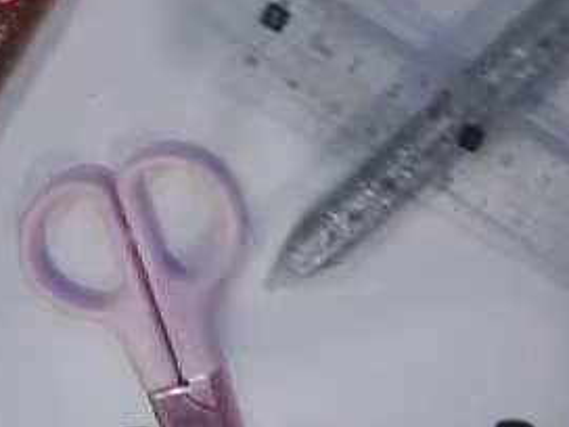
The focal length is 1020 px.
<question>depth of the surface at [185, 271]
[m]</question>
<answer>0.249</answer>
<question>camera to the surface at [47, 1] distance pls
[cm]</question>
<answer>23.7</answer>
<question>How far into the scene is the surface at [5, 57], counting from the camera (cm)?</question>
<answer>23.7</answer>
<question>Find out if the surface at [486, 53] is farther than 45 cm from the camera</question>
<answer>no</answer>
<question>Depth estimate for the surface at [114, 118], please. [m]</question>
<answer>0.246</answer>
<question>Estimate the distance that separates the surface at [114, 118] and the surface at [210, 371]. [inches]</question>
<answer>2.6</answer>
